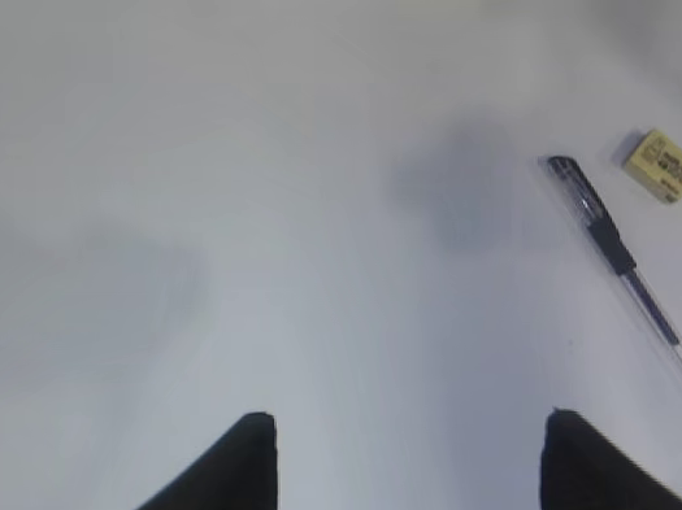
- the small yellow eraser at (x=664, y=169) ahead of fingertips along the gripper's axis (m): 0.219
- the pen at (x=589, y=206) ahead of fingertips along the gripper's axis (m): 0.212
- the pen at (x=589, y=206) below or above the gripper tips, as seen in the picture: above
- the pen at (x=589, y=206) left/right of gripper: right
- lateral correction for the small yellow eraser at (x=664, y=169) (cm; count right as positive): 12.9
